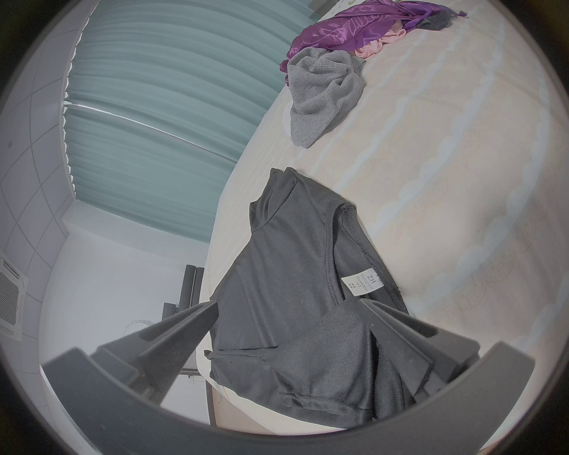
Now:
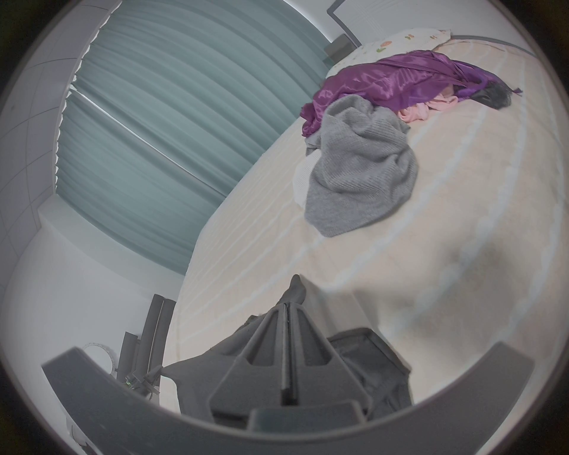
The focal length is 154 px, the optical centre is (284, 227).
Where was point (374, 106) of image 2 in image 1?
[329, 51]
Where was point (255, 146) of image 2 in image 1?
[257, 108]
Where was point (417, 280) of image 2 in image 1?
[357, 148]
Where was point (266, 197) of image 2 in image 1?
[269, 144]
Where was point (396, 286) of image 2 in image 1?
[345, 156]
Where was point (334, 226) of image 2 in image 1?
[307, 137]
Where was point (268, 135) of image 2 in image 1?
[268, 95]
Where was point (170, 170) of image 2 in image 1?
[182, 148]
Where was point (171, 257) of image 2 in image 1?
[197, 229]
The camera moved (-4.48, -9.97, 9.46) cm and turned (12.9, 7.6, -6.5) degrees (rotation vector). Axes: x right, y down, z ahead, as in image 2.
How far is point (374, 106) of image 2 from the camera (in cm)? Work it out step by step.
Match in image 1: (329, 51)
Lens distortion: too large to triangulate
Estimated depth ≈ 18.2 cm
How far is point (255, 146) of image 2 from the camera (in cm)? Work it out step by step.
Match in image 1: (257, 108)
Lens distortion: too large to triangulate
Estimated depth ≈ 124.6 cm
